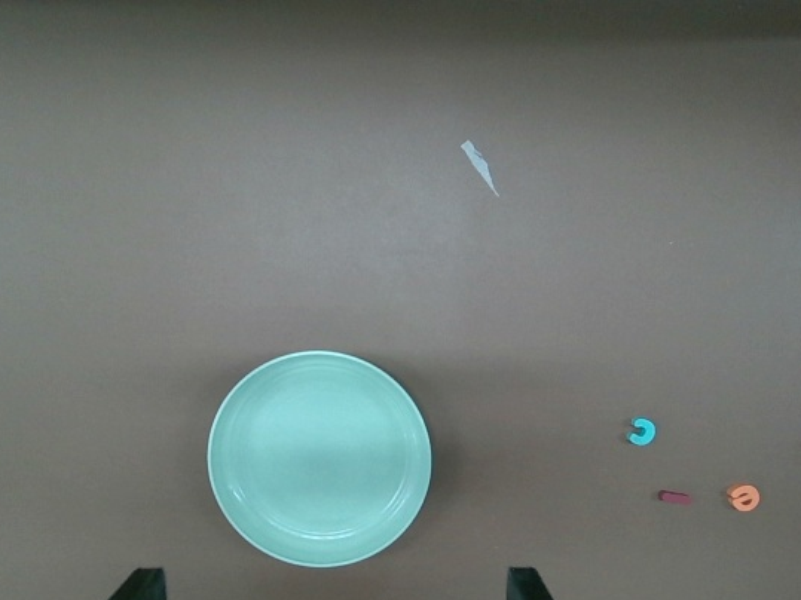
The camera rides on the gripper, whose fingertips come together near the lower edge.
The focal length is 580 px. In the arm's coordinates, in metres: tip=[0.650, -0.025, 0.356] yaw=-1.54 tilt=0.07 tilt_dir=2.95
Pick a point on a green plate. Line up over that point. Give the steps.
Green plate: pixel (318, 441)
Spot straight below the gripper: (369, 372)
Gap right in the picture ≈ -0.048 m
Gap up in the picture ≈ -0.067 m
Picture right, in the arm's axes = (cos(yaw), sin(yaw)) = (cos(-1.54), sin(-1.54)) = (0.031, -1.000)
Picture up, in the arm's axes = (-sin(yaw), cos(yaw)) = (1.000, 0.031)
Move = gap right · picture right + gap up · picture up = -0.048 · (0.031, -1.000) + (-0.067) · (1.000, 0.031) = (-0.068, 0.046) m
New position = tip + move = (0.650, -0.025) + (-0.068, 0.046) = (0.582, 0.021) m
Distance to move = √((-0.068)² + 0.046²) = 0.082 m
Lined up before the move (within 0.02 m)? 0.082 ≥ 0.02, so no
